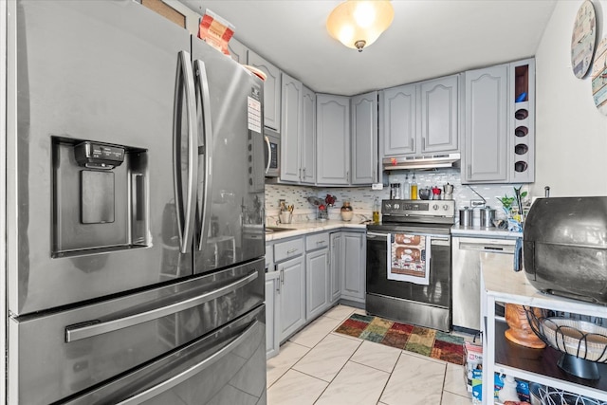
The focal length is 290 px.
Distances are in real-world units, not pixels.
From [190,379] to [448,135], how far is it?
3.00 meters

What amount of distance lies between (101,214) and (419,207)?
2.88 metres

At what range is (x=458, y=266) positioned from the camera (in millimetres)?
2521

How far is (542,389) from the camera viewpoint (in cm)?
128

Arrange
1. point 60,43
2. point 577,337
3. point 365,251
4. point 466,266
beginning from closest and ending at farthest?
point 60,43
point 577,337
point 466,266
point 365,251

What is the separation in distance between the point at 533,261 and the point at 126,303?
1.32 metres

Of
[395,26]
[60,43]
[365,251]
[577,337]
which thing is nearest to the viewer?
[60,43]

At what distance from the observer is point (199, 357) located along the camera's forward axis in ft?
3.28

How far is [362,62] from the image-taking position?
2.68 meters

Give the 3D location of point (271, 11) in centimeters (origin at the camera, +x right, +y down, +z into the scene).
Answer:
(-21, -129, 195)

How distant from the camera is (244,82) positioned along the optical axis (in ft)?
3.99

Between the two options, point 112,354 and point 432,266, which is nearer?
point 112,354

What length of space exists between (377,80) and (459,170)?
130 centimetres

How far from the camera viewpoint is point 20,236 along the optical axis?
637 millimetres

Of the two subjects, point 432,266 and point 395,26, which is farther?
point 432,266

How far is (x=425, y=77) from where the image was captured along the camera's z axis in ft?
9.83

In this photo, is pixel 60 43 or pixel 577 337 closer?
pixel 60 43

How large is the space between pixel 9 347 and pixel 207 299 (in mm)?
484

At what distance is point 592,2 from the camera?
125 cm

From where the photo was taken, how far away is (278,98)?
2756 millimetres

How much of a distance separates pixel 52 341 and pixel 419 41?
2.75 metres

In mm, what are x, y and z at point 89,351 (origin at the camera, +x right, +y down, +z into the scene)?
(-543, 378, 734)

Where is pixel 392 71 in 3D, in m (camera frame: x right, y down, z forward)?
(0.88, -1.30, 2.86)
